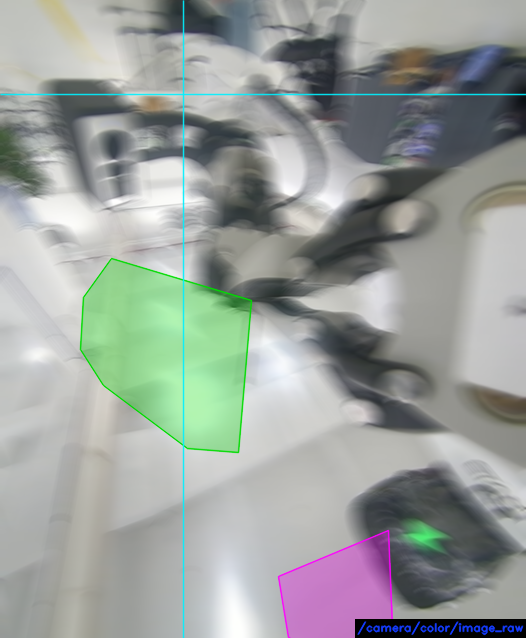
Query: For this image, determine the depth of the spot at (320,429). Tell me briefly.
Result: Approximately 4.48 m.
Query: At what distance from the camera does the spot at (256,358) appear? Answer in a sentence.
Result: The camera is 5.28 m from the spot at (256,358).
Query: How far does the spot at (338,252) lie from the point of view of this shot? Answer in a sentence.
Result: I'd say 0.08 m.
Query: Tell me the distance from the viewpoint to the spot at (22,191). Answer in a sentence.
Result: That's 4.24 m.
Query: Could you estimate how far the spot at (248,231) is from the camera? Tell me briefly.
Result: Approximately 0.16 m.
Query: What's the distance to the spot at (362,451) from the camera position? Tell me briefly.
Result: Maybe 4.29 m.
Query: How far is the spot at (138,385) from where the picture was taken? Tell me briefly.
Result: Somewhere near 4.91 m.
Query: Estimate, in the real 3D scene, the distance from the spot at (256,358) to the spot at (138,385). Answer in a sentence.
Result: My estimate is 2.73 m.
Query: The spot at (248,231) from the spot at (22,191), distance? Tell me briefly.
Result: Looks like 6.25 m.
